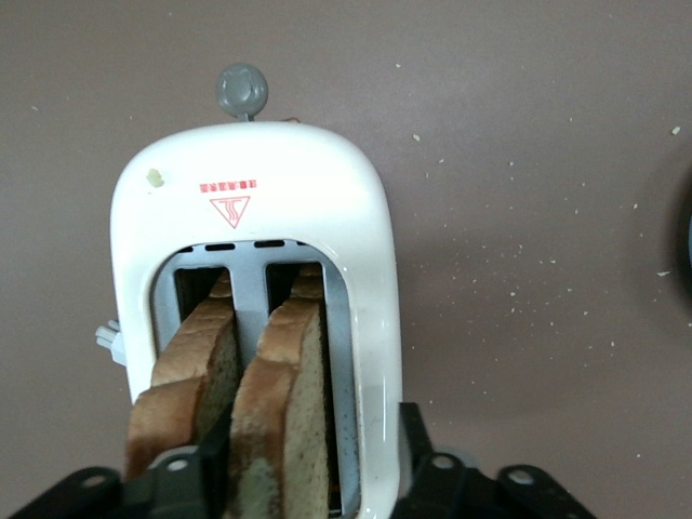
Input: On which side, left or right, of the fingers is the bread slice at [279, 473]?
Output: Left.
